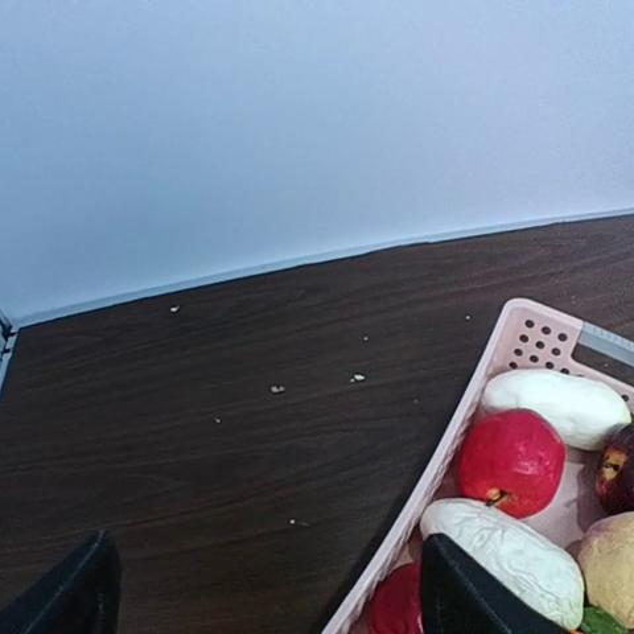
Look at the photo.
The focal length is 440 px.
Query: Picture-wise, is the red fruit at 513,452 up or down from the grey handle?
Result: Down.
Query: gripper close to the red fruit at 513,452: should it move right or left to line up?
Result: Right.
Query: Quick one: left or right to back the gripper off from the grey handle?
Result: Left.
